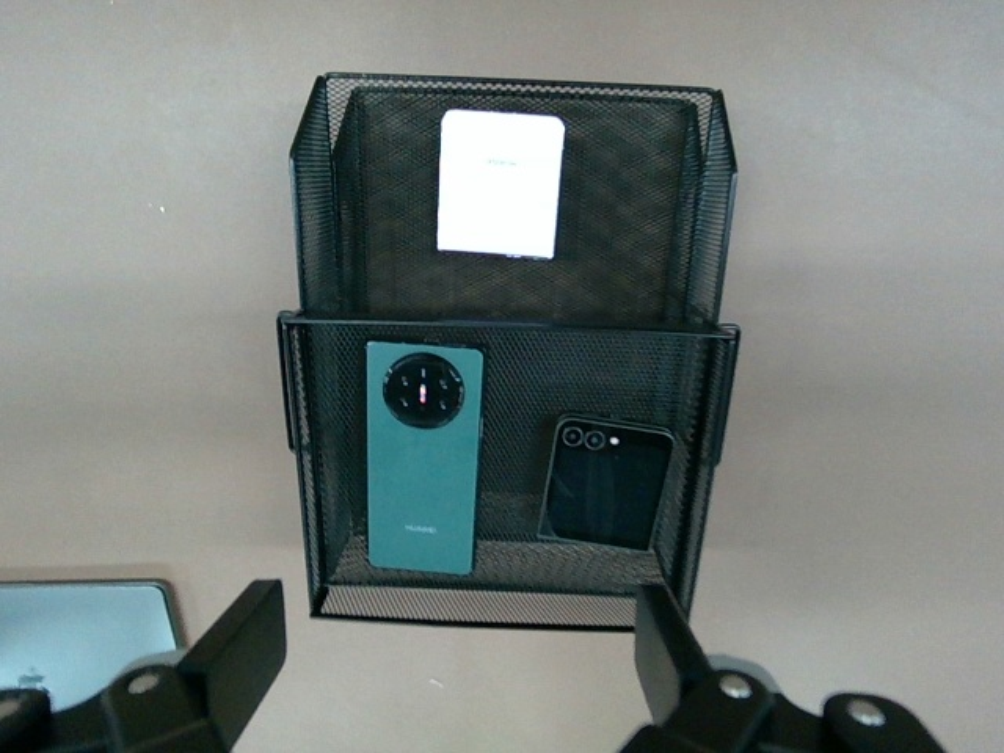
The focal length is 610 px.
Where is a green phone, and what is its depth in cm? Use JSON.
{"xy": [425, 458], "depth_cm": 36.5}
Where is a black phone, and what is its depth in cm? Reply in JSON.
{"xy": [604, 482], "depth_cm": 36.9}
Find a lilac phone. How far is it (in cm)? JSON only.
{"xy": [501, 182], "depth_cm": 38.6}
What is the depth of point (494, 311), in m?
0.481
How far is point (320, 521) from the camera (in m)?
0.395
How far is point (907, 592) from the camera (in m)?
0.553
